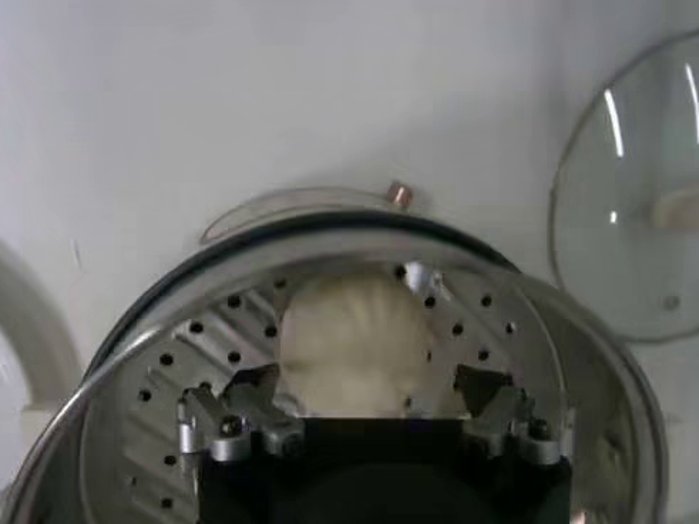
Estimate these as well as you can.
What's the z-distance of the surface at (67, 373) from the camera, in centimeters? Roughly is fine.
38 cm
Between the surface at (467, 302) and the baozi at (353, 341), which is at greater depth?
the surface at (467, 302)
Nearer to camera: the surface at (188, 128), or the surface at (652, 473)?
the surface at (652, 473)
Please report the distance between the lens and the surface at (368, 299). Report lengths in centimeters. Roughly is fine.
22 cm
How long would a straight line from the baozi at (353, 341) to the surface at (188, 128) be, in centimeters? Roughly is fine.
22 cm
What is the depth value of the surface at (7, 393), in centimeters? Roughly is fine.
35 cm
